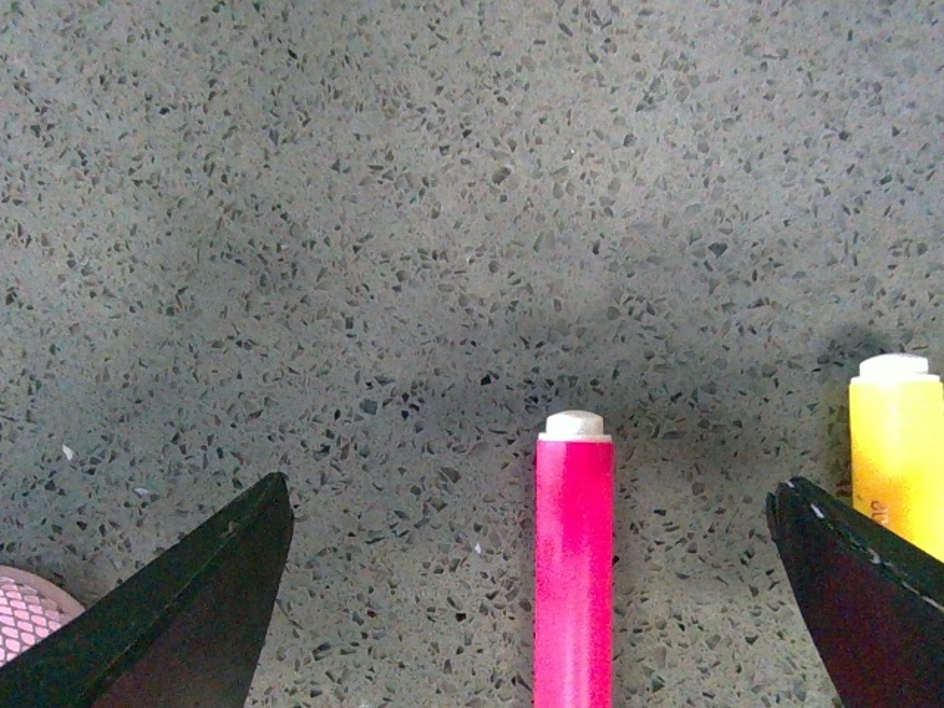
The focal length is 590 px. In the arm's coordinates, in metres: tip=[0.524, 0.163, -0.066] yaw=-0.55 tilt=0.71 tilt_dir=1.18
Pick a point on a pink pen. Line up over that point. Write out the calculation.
Pink pen: at (573, 575)
Going straight down, the gripper lands at: (524, 488)
Offset right in the image ≈ 0.010 m
Offset up in the image ≈ -0.016 m
Image right, in the arm's axes = (cos(yaw), sin(yaw)) = (cos(-0.55), sin(-0.55)) = (0.853, -0.523)
Image up, in the arm's axes = (-sin(yaw), cos(yaw)) = (0.523, 0.853)
Move = offset right * image right + offset up * image up = 0.010 * (0.853, -0.523) + (-0.016) * (0.523, 0.853) = (0.000, -0.019) m
Target = tip + move = (0.524, 0.163) + (0.000, -0.019) = (0.524, 0.144) m
Distance to move = sqrt(0.000^2 + (-0.019)^2) = 0.019 m
Lined up already (within 0.02 m)? 0.019 < 0.02, so yes
